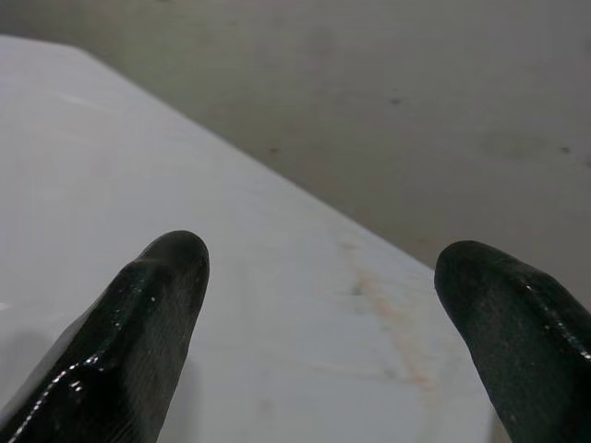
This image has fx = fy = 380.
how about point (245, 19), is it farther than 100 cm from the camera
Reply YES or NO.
NO.
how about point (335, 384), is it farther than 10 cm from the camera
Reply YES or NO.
YES.
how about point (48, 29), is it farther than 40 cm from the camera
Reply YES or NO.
YES.
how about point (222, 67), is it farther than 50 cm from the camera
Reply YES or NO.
YES.
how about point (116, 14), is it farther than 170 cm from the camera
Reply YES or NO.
NO.
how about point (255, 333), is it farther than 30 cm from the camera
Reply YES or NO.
NO.
